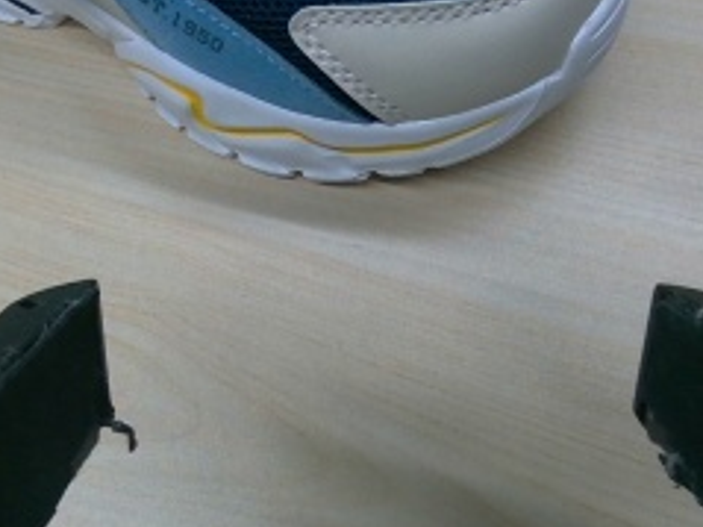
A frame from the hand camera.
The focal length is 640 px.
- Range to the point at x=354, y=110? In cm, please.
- 13.9 cm.
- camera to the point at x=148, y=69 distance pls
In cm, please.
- 15.7 cm.
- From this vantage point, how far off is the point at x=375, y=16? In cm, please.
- 12.6 cm.
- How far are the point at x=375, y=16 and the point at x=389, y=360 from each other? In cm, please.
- 7.3 cm.
